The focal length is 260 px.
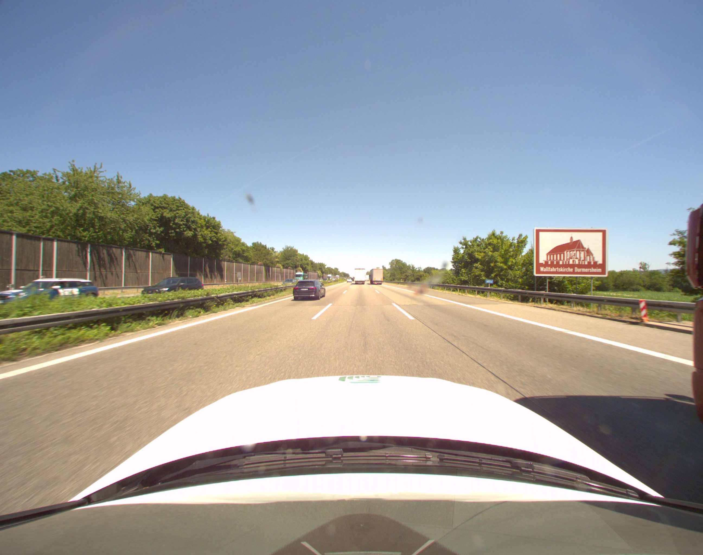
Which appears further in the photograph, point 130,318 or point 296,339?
point 130,318

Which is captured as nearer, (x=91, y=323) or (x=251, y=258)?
(x=91, y=323)

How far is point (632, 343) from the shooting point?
5.85 meters

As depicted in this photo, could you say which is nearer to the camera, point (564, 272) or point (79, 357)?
point (79, 357)

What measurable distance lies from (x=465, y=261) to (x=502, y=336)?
31.7 meters

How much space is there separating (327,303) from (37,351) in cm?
1116

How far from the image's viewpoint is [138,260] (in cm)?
3380

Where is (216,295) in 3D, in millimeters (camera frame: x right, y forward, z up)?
(-7127, 13429, -968)

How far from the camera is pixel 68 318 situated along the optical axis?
649 cm

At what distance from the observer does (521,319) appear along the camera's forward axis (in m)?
9.34

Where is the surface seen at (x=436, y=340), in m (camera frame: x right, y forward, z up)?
(1.96, 6.44, -1.55)

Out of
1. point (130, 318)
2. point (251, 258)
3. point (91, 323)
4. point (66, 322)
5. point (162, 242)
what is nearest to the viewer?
point (66, 322)

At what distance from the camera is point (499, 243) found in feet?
87.2

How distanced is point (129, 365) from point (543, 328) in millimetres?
9952

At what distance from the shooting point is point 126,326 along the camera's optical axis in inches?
316

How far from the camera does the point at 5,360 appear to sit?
5.18 meters

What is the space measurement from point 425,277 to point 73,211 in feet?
180

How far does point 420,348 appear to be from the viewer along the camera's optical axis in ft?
18.9

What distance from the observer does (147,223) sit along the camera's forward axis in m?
35.0

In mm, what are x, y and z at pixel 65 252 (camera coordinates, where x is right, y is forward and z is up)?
(-28116, 25453, 2249)

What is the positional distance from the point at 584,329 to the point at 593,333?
43 cm

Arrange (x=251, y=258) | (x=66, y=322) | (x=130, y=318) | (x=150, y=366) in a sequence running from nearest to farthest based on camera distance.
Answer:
(x=150, y=366)
(x=66, y=322)
(x=130, y=318)
(x=251, y=258)

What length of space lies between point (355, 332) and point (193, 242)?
48.6 m
